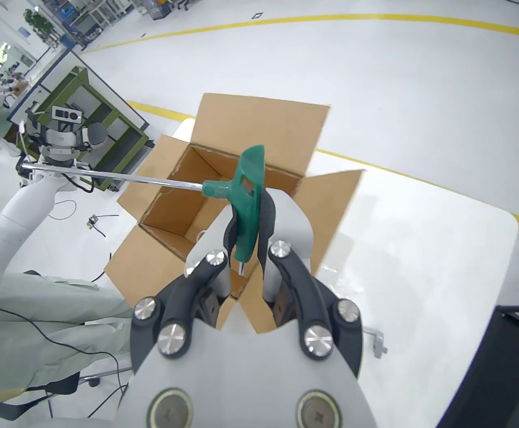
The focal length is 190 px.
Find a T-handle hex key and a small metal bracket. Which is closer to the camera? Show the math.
T-handle hex key: pixel (247, 194), depth ≈ 12.2 cm
Small metal bracket: pixel (377, 342), depth ≈ 31.3 cm
Depths: 12.2 < 31.3
Closer to the camera: T-handle hex key
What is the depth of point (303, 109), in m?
0.330
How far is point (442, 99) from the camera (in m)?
1.033
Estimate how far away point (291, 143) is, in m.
0.338
